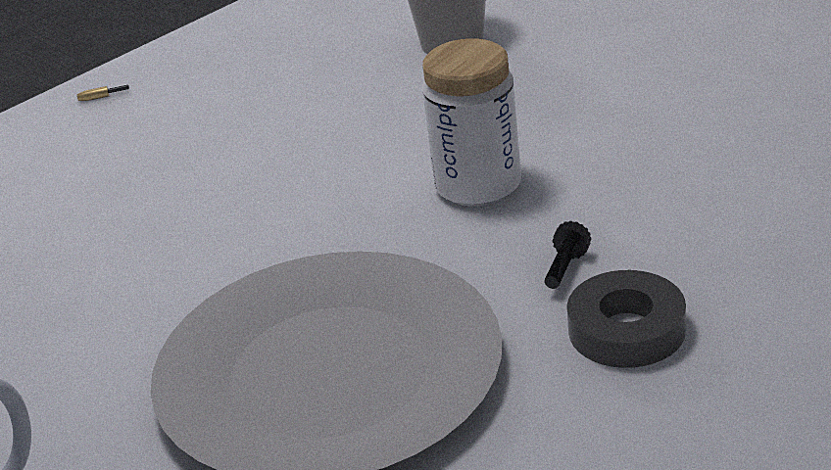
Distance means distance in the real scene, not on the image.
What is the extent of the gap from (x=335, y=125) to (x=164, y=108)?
6.21 inches

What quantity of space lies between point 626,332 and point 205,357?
257 mm

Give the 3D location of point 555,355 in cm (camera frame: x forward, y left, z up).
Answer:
(81.6, -8.4, -7.3)

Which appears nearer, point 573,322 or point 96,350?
point 573,322

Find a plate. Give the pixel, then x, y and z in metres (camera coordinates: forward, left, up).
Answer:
[326, 364], at (0.828, 0.054, -0.079)

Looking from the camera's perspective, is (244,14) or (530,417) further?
(244,14)

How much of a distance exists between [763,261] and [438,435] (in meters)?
0.258

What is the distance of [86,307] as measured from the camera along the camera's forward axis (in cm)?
91.2

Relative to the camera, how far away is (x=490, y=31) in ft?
3.860

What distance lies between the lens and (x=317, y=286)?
884 millimetres

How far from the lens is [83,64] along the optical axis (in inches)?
103.40

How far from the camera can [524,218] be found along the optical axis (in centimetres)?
93.8

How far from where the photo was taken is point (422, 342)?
0.835m

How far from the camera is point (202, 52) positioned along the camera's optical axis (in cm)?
120.8

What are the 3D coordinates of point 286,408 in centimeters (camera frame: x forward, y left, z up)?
(79.9, 7.6, -10.2)

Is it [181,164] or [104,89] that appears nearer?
[181,164]

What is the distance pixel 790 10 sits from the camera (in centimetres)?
114.6

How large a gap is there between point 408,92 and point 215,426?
0.408 meters
